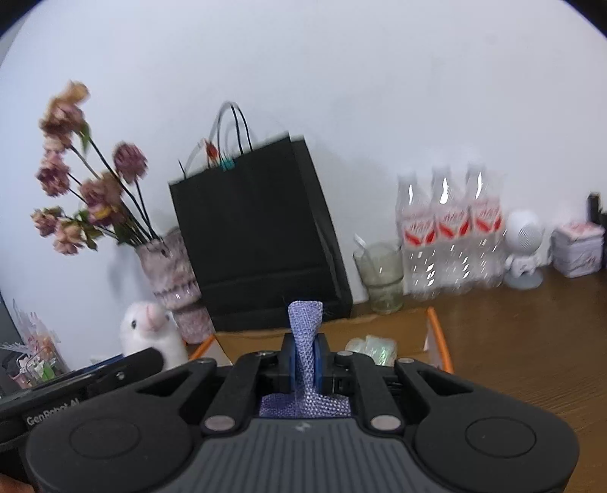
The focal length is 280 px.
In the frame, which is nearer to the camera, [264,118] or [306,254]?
[306,254]

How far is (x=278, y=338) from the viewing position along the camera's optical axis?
400mm

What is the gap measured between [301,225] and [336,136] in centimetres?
18.6

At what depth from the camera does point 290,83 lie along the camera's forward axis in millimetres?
429

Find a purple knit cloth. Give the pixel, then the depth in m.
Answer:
[305,341], 0.126 m

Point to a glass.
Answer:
(379, 277)

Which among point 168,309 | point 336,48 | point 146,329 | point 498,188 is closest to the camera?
point 146,329

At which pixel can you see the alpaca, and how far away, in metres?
[150,334], 0.180 metres

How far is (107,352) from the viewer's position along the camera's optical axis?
921mm

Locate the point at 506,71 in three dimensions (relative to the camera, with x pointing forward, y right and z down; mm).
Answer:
(314, 367, -366)

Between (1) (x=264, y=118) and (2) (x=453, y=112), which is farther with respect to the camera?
(1) (x=264, y=118)

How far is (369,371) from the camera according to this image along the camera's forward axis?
83 millimetres

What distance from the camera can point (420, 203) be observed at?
1.411 ft

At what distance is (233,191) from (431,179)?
33.7 centimetres

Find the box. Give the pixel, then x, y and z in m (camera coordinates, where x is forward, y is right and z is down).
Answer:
(436,341), at (0.274, 0.141, 0.074)

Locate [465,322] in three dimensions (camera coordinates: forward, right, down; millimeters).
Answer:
(383, 248, 78)

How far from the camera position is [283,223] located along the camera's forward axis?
0.416 m

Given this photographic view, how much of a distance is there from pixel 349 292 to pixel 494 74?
0.512 metres

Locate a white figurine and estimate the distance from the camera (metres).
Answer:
(526, 247), 0.375 metres

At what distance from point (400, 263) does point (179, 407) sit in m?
0.459

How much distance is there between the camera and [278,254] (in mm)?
440

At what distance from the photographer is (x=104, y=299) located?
0.789m
